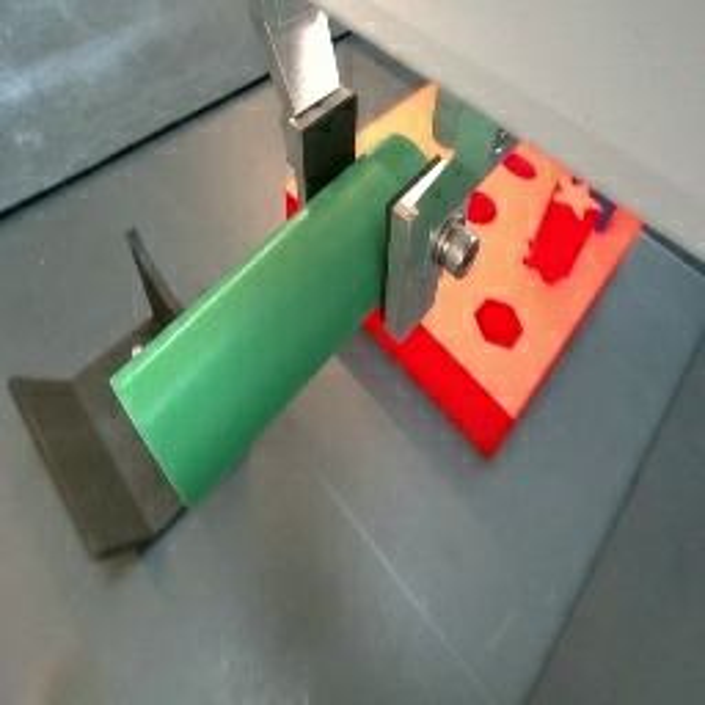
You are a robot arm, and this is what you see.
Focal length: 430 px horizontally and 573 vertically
> Ranking the spot at 662,488 and the spot at 395,205 by distance from the camera, which comes out farther? Reply in plain English.
Checking the spot at 662,488 against the spot at 395,205, the farther from the camera turns out to be the spot at 662,488.
> How far into the scene is the spot at 172,139, counting from the camera, in cm? Reply in plain English.
The distance between the lens and the spot at 172,139 is 46.1 centimeters.
> closer one? the spot at 678,45 / the spot at 218,108
Reply in plain English.
The nearer to the camera, of the spot at 678,45 and the spot at 218,108, is the spot at 678,45.
> What's the distance to the spot at 312,86 from the camera position, in cm? Reply in plain English.
The spot at 312,86 has a depth from the camera of 13.8 centimeters.
> What's the range from the camera to the spot at 373,254, in cm? Reply in plain English.
The distance between the lens and the spot at 373,254 is 13.6 centimeters.
> The spot at 373,254 from the spot at 678,45, distance, in cm? Reply in plain English.
Taking depth into account, the spot at 373,254 and the spot at 678,45 are 9.0 centimeters apart.
